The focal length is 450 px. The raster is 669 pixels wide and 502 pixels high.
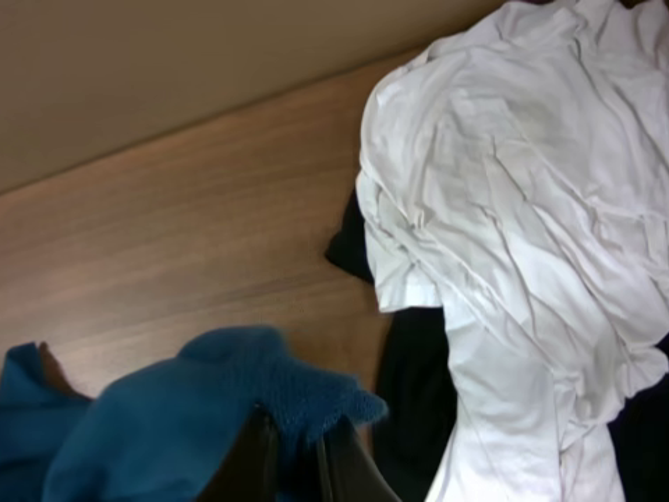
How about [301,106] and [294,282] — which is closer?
[294,282]

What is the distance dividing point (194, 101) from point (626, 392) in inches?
20.10

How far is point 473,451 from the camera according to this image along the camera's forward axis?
388 millimetres

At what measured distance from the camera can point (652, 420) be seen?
37.2cm

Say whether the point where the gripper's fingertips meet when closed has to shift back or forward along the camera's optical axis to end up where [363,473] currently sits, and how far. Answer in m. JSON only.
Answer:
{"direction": "back", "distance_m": 0.033}

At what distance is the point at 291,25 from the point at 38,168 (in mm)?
376

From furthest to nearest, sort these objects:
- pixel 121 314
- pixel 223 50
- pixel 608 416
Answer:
1. pixel 121 314
2. pixel 223 50
3. pixel 608 416

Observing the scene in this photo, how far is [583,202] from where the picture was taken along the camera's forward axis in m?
0.423

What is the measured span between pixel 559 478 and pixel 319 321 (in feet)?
0.785

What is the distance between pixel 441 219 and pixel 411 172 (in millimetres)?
58

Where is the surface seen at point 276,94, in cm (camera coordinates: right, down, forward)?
(-7.1, -19.0, 54.3)

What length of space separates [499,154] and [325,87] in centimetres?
21.3

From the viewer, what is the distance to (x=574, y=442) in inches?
14.89

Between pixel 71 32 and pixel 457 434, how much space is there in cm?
49.0

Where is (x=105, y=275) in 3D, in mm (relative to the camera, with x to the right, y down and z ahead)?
(-274, 29, 520)

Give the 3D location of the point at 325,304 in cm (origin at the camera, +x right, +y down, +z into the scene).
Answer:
(-1.0, 5.4, 45.9)

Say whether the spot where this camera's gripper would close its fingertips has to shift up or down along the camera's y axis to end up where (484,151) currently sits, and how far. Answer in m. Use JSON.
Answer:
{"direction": "up", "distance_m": 0.134}

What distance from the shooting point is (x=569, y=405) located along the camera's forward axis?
38.2 centimetres

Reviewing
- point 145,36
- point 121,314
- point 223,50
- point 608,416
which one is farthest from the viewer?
point 121,314

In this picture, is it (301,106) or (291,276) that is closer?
(291,276)

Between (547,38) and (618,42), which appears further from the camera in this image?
(547,38)

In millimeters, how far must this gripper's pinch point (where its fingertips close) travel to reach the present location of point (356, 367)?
351

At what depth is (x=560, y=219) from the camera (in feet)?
1.380

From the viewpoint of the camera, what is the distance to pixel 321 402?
0.084 meters

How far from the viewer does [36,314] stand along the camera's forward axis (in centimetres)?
52.4

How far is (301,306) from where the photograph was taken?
463mm

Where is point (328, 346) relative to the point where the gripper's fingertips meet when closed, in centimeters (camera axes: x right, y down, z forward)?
(0.0, 5.9, 35.2)
